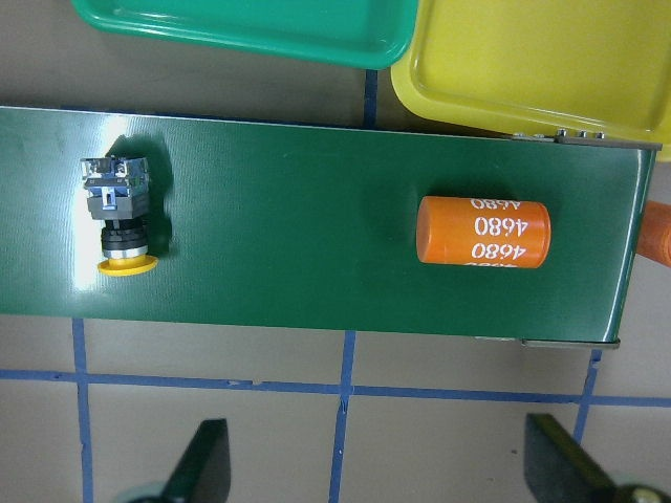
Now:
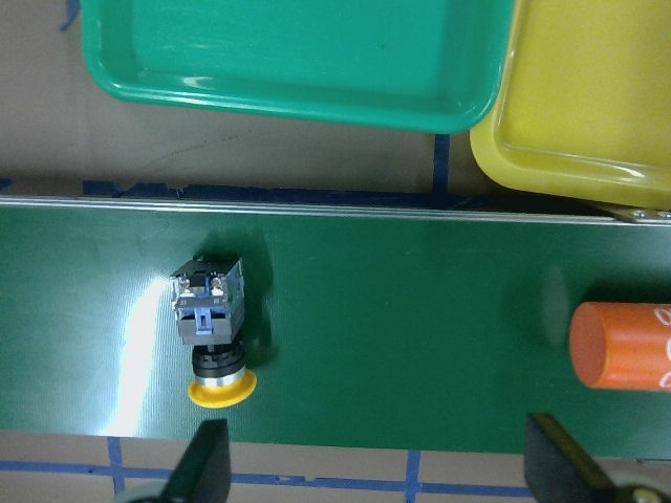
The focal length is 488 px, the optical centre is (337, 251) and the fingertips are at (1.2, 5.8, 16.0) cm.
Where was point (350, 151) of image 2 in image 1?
[294, 87]
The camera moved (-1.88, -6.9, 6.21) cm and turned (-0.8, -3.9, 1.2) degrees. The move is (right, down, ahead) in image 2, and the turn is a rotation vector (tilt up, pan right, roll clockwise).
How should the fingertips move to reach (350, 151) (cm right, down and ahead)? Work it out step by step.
Match in image 1: (294, 87)
Lens distortion: small
Corrected for the turn = (294, 87) rotated by (0.8, 3.9, -1.2) degrees = (324, 81)
Disparity in y = 81 − 151 = -70 px
Pixels from centre = 81 − 251 = -170 px
Depth = (focal length × move down − pixels from centre × move ahead) ÷ disparity = (488 × (-6.9) − (-170) × 6.21) ÷ (-70) = (-3367.2 − (-1055.7)) ÷ (-70) = -2311.5 ÷ (-70) = 33.0 cm
Right of the camera = (x − centre x) × depth ÷ focal length = (350 − 337) × 33.0 ÷ 488 = 0.9 cm
Down from the camera = (y − centre y) × depth ÷ focal length = (151 − 251) × 33.0 ÷ 488 = -6.8 cm
From the fingertips = (right, down, depth) − fingertips = (0.9, -6.8, 33.0) − (1.2, 5.8, 16.0) = (-0.3, -12.6, 17.0) cm
Between the fingers? no
